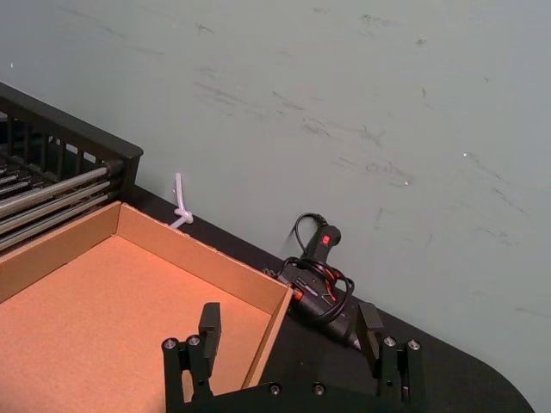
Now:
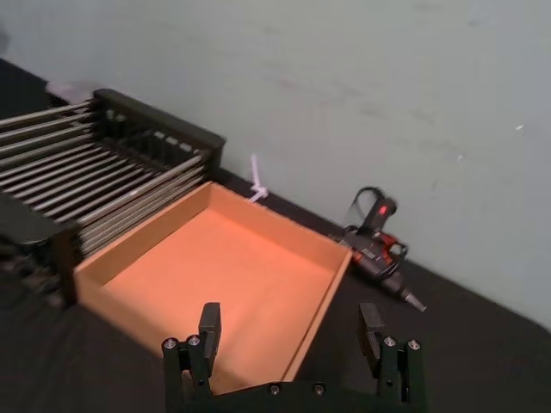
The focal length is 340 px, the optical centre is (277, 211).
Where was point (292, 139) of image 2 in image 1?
[224, 157]
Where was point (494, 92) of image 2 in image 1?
[441, 117]
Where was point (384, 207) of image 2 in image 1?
[327, 236]
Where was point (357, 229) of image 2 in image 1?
[297, 262]
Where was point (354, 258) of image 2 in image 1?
[295, 296]
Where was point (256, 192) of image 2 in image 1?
[179, 216]
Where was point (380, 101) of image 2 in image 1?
[324, 119]
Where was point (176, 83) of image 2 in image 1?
[86, 84]
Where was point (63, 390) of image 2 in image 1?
out of view
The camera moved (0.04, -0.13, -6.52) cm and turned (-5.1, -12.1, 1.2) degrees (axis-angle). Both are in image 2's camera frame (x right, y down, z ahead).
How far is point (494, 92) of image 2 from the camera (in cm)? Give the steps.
In image 1: (441, 117)
Lens distortion: small
Corrected for the turn = (441, 117) rotated by (5.1, 12.1, -1.2) degrees = (546, 62)
Parallax in x = 546 - 494 = 52 px
Pixels from centre = 546 - 277 = 269 px
Depth = (focal length × move right - pixels from centre × move ahead) / parallax = (340 × 0.04 - 269 × (-6.52)) / 52 = (13.6 - (-1753.88)) / 52 = 1767.48 / 52 = 34.0 cm
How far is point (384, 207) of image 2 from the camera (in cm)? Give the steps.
In image 1: (327, 236)
Lens distortion: small
Corrected for the turn = (327, 236) rotated by (5.1, 12.1, -1.2) degrees = (404, 204)
Parallax in x = 404 - 384 = 20 px
Pixels from centre = 404 - 277 = 127 px
Depth = (focal length × move right - pixels from centre × move ahead) / parallax = (340 × 0.04 - 127 × (-6.52)) / 20 = (13.6 - (-828.04)) / 20 = 841.64 / 20 = 42.1 cm
